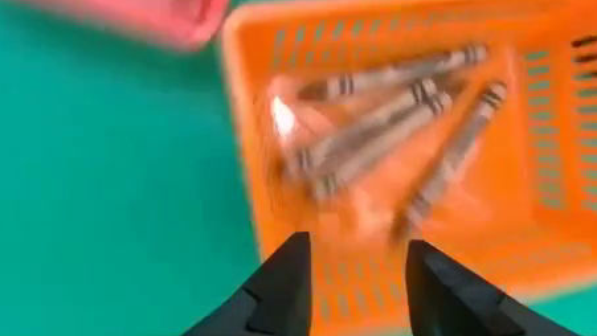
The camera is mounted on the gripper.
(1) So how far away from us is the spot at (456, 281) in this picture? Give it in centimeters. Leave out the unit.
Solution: 7.9
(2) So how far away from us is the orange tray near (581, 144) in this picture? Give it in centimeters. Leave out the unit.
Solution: 17.4
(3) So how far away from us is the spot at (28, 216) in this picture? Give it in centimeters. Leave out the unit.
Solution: 18.4
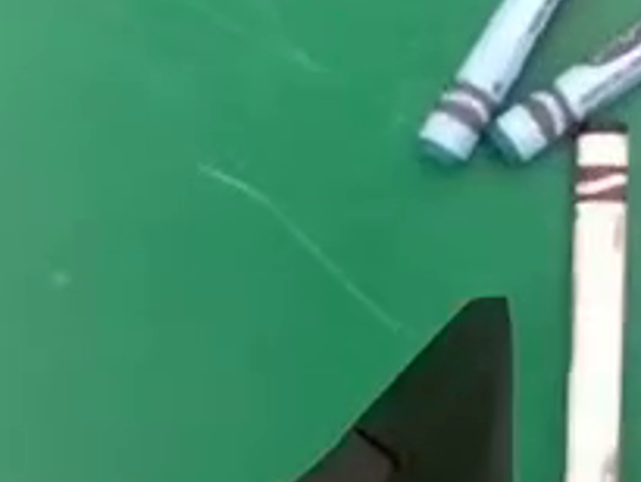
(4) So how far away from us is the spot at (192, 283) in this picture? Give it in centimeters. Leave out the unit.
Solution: 18.3
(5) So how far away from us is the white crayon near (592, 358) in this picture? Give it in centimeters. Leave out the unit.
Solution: 16.4
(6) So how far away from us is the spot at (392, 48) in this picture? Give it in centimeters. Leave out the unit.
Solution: 17.8
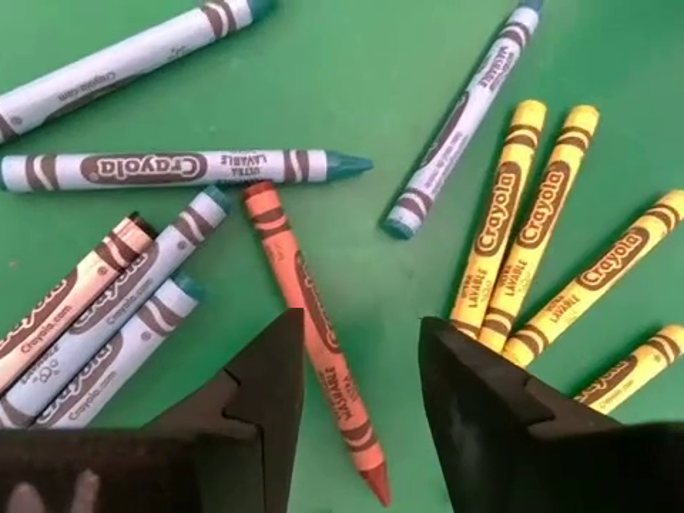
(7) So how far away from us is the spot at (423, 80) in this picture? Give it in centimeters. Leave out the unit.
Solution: 13.9
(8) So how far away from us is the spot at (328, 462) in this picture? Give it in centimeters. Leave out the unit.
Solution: 12.5
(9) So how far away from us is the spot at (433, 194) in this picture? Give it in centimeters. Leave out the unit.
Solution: 13.0
